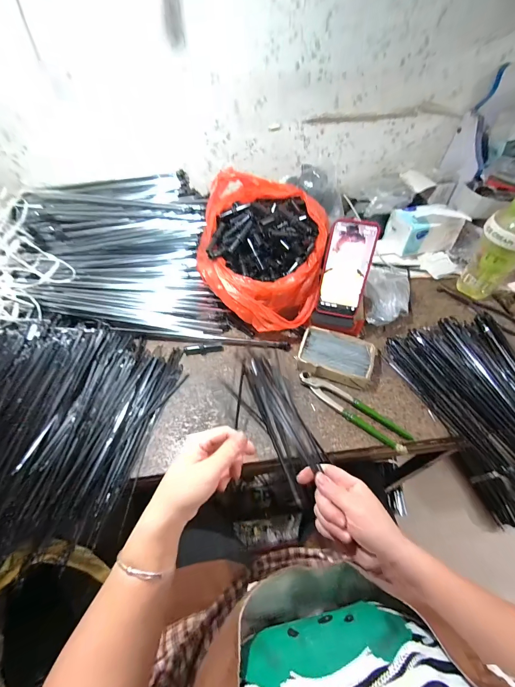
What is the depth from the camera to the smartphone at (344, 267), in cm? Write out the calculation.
Opposite edges: (358, 219), (336, 316)
Real size parallel to the image plane ≈ 17.7 cm
Apparent size = √((358 - 336)² + (316 - 219)²) = 99 px
Focal length ≈ 290 px
Distance = focal length × real size / apparent size = 290 × 17.7 / 99 = 51.8 cm
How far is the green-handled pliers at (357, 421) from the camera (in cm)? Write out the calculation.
Opposite edges: (299, 377), (406, 447)
Real size parallel to the image plane ≈ 21.7 cm
Apparent size = √((406 - 299)² + (447 - 377)²) = 128 px
Distance = focal length × real size / apparent size = 290 × 21.7 / 128 = 49.2 cm
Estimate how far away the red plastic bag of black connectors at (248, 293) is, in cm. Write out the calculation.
Opposite edges: (259, 177), (259, 333)
Real size parallel to the image plane ≈ 30.3 cm
Apparent size = 333 - 177 = 156 px
Distance = focal length × real size / apparent size = 290 × 30.3 / 156 = 56.3 cm
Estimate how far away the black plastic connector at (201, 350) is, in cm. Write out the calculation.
Opposite edges: (183, 350), (223, 349)
Real size parallel to the image plane ≈ 8.0 cm
Apparent size = √((223 - 183)² + (350 - 349)²) = 40 px
Distance = focal length × real size / apparent size = 290 × 8.0 / 40 = 58.0 cm
